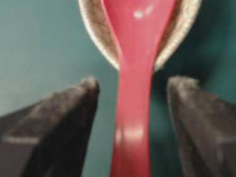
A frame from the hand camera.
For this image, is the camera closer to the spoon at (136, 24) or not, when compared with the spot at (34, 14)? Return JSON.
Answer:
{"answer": true}
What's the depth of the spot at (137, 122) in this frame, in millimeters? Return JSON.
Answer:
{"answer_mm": 173}
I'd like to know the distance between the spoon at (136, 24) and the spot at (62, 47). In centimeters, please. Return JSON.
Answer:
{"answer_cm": 4.6}
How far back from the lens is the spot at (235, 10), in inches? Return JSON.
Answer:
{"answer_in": 8.3}
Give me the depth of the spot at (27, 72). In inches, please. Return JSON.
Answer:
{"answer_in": 8.5}
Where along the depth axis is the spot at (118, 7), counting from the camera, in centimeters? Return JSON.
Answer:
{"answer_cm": 20.0}
